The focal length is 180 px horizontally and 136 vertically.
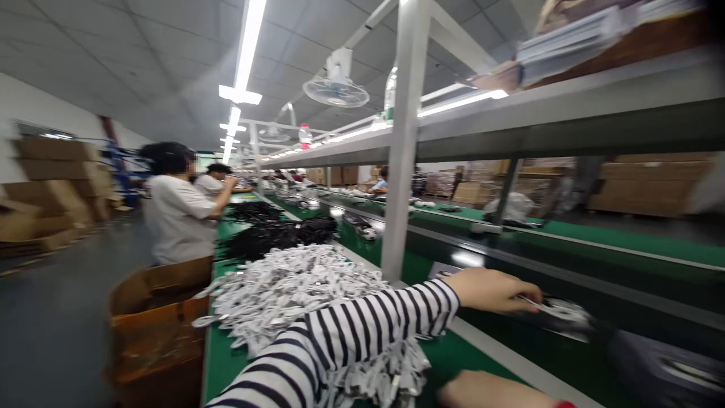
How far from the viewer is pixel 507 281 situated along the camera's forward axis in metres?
0.256

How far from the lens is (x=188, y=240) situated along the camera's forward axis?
3.277 feet

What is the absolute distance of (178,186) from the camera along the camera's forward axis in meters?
0.906

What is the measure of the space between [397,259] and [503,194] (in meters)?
0.822

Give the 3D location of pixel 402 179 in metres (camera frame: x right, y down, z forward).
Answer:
(0.084, -0.068, 0.368)

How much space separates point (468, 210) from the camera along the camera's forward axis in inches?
47.19

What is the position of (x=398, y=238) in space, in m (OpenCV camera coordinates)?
(0.085, 0.107, 0.416)

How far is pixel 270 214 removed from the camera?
3.954ft

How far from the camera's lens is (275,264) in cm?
47.0

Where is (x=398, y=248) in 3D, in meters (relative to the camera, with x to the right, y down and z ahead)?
(0.089, 0.144, 0.429)

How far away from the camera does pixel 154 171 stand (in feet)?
3.369

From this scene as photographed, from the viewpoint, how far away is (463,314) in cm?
35.1

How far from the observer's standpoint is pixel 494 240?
1.049 metres

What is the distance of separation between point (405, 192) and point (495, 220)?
2.853 feet

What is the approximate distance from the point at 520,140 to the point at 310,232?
1.031 meters
